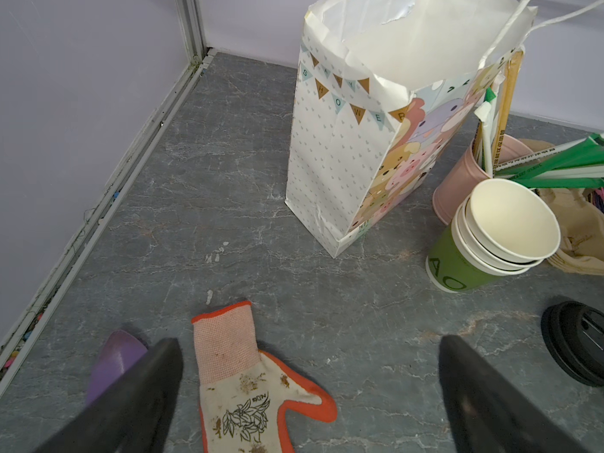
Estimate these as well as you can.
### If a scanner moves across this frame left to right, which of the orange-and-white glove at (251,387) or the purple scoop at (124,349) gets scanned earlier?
The purple scoop.

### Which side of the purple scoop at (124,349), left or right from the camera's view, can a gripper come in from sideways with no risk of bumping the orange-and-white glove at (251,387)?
Left.

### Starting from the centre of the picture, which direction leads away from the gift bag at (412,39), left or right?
Left.

